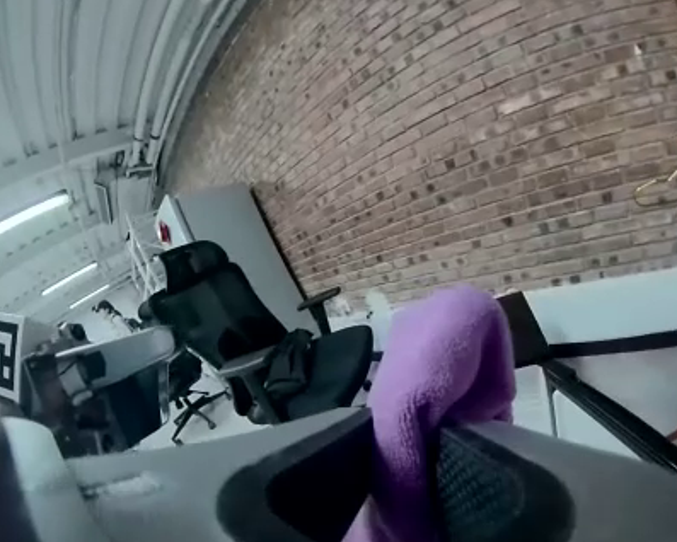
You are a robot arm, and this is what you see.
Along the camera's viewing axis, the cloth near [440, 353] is 3.3 in out.
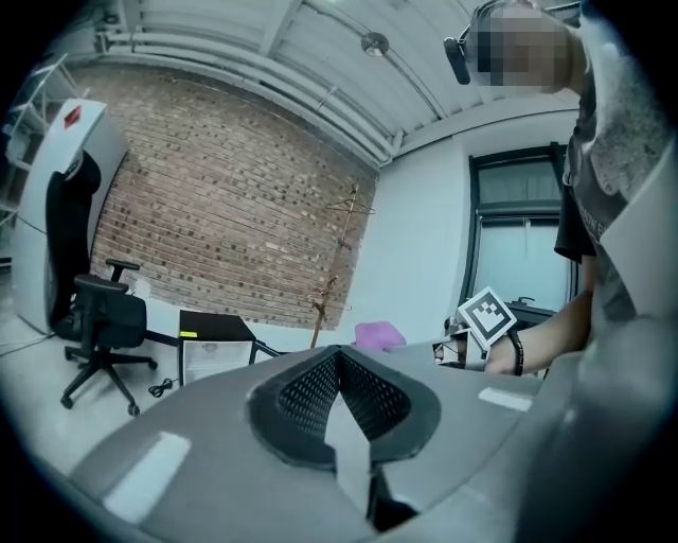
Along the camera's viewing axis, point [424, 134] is 52.7 in out.
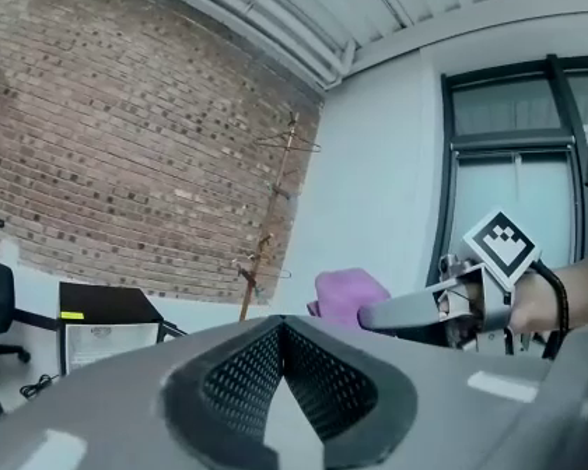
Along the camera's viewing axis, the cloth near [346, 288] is 9.1 in out.
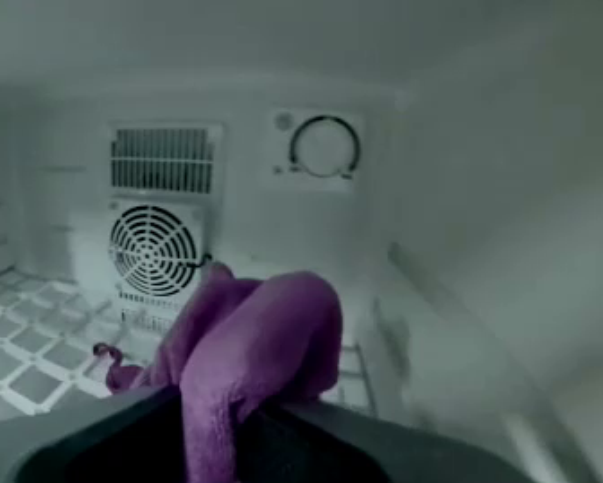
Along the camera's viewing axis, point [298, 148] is 6.7 in out.
